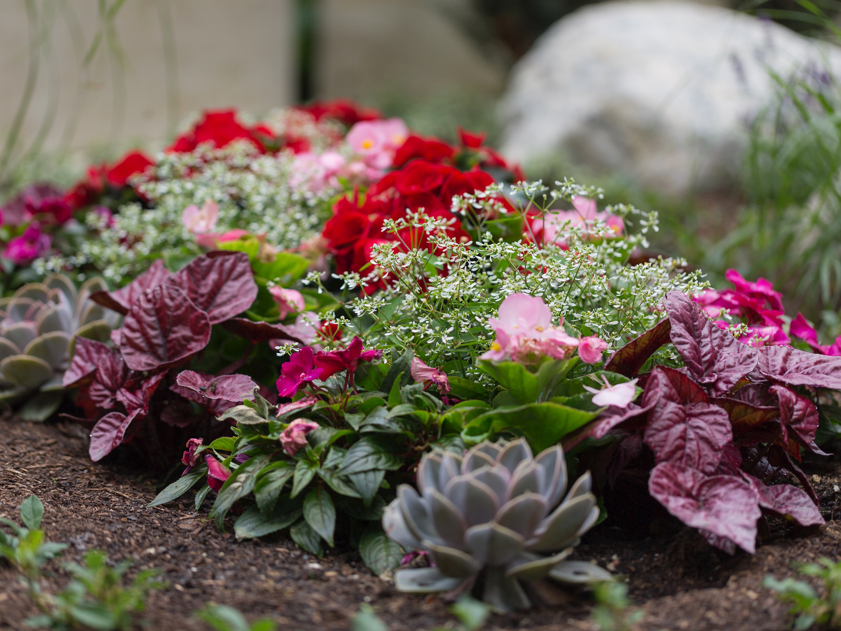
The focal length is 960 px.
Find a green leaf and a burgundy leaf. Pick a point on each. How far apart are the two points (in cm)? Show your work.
Green leaf: pixel (536, 422), depth ≈ 68.9 cm
Burgundy leaf: pixel (708, 502), depth ≈ 65.3 cm
Difference across the image ≈ 12.1 cm
Depth difference = 68.9 − 65.3 = 3.6 cm
Straight-line distance = √(difference across the image² + depth difference²) = √(12.1² + 3.6²) = 12.6 cm
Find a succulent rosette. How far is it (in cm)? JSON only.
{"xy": [494, 521], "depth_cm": 60.3}
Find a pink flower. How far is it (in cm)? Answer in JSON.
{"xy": [344, 359], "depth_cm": 72.6}
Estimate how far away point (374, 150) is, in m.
1.156
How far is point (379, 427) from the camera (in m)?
0.712
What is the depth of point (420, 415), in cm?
70.6
